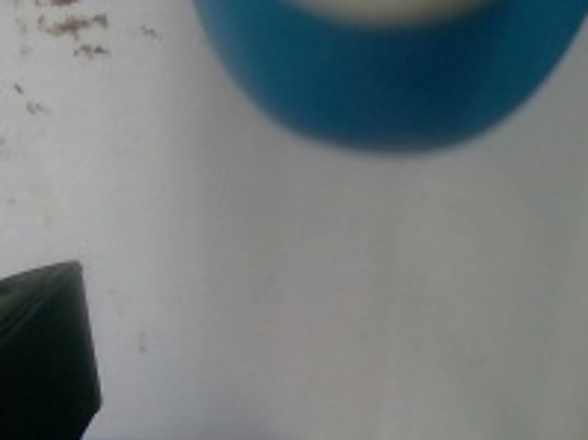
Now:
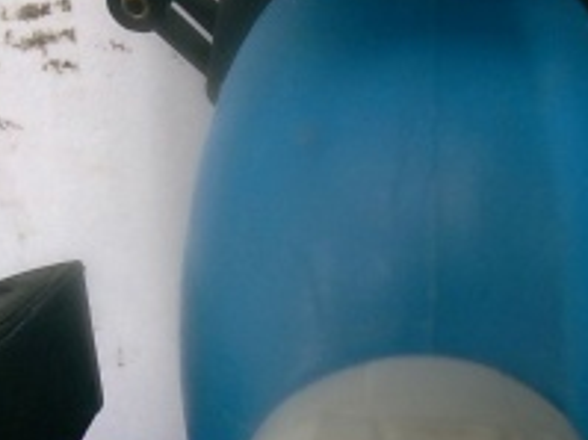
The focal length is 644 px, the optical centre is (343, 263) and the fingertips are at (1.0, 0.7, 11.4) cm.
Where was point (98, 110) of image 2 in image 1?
[128, 96]
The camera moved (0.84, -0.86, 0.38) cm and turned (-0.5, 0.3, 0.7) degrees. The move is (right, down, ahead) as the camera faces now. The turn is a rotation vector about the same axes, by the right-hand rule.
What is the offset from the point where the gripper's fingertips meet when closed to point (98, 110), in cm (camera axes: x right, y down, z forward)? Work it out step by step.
In image 1: (128, 96)
Lens distortion: small
With the camera's turn undone = (128, 96) rotated by (0.5, -0.3, -0.7) degrees = (122, 92)
Parallax in x = 122 − 98 = 24 px
Pixels from centre = 122 − 343 = -221 px
Depth = (focal length × move right − pixels from centre × move ahead) ÷ parallax = (644 × 0.84 − (-221) × 0.38) ÷ 24 = (540.96 − (-83.98)) ÷ 24 = 624.94 ÷ 24 = 26.0 cm
Right of the camera = (x − centre x) × depth ÷ focal length = (98 − 343) × 26.0 ÷ 644 = -9.9 cm
Down from the camera = (y − centre y) × depth ÷ focal length = (110 − 263) × 26.0 ÷ 644 = -6.2 cm
Offset = (right, down, depth) − fingertips = (-9.9, -6.2, 26.0) − (1.0, 0.7, 11.4) = (-10.9, -6.9, 14.6) cm
Would closing now pinch that exact spot? no
